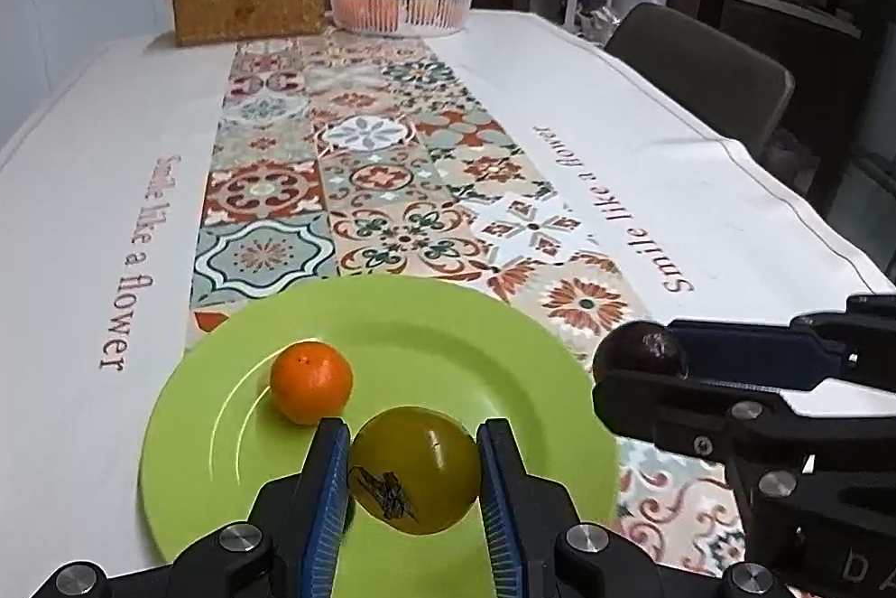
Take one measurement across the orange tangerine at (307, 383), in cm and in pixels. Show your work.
True size ≈ 4.0 cm
Opposite edges: (271, 398), (350, 366)
Size in the image = √((350 - 271)² + (398 - 366)²) = 85 px
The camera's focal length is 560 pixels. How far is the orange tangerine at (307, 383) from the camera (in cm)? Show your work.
Distance = focal length · true size / size in the image = 560 · 4.0 / 85 = 26.4 cm
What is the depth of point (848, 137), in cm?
106.6
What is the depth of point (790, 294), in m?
0.359
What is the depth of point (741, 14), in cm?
159.4
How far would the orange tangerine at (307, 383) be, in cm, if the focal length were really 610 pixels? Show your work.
Distance = focal length · true size / size in the image = 610 · 4.0 / 85 = 28.7 cm
